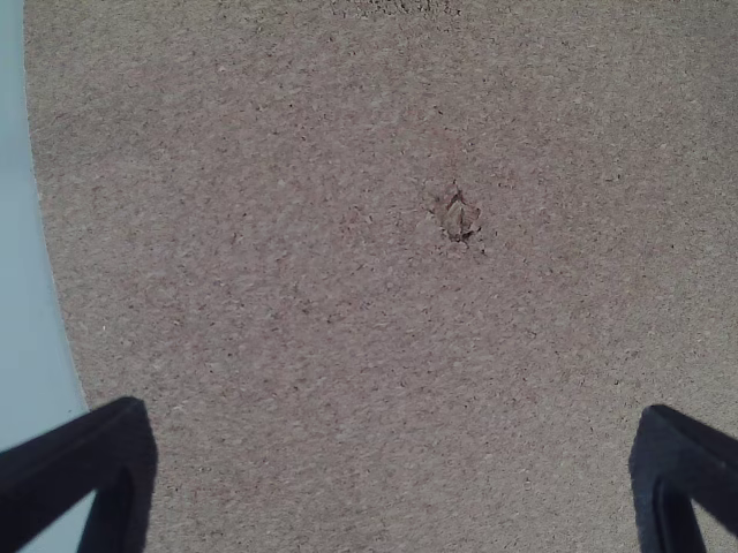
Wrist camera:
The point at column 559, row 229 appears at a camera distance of 18.3 cm.
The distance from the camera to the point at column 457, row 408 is 18.0 cm.
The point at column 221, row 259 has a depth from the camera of 17.0 cm.
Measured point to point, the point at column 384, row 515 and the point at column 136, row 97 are 14.4 cm apart.
